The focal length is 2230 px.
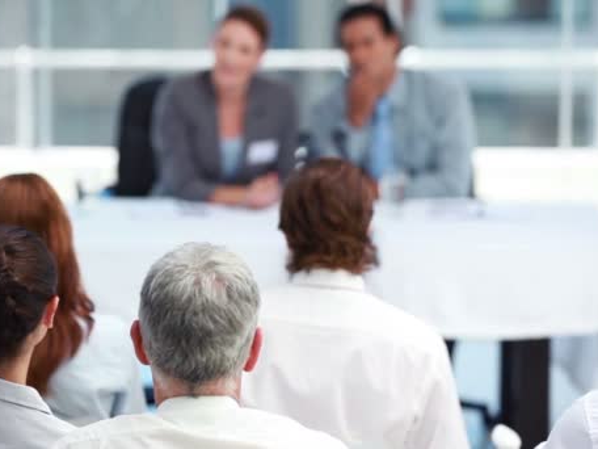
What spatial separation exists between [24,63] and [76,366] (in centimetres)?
590

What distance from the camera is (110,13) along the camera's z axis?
10.3m

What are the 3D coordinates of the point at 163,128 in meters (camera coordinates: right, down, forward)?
(-0.43, -0.31, 7.11)

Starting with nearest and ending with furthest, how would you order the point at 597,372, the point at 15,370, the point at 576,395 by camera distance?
the point at 15,370
the point at 597,372
the point at 576,395

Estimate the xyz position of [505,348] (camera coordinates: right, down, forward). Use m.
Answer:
(0.60, 0.36, 6.47)

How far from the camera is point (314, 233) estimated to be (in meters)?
4.14

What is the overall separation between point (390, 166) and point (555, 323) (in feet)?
4.52

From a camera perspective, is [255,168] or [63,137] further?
[63,137]

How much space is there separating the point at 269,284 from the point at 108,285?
0.42 m

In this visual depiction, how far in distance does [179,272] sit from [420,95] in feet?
14.8

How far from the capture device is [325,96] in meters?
7.36

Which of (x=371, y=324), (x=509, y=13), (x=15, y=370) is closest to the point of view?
(x=15, y=370)

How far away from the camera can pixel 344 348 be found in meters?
3.85

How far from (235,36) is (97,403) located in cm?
314

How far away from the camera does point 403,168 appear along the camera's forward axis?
7263 mm

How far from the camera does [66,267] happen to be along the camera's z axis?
403 centimetres

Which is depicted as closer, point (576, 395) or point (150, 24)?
point (576, 395)

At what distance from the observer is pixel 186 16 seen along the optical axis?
33.6 feet

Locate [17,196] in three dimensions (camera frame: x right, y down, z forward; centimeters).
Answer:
(-51, -5, 405)

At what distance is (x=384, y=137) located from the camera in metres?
7.11

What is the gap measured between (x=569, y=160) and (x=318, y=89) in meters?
1.30

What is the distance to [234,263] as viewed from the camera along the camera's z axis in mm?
2774
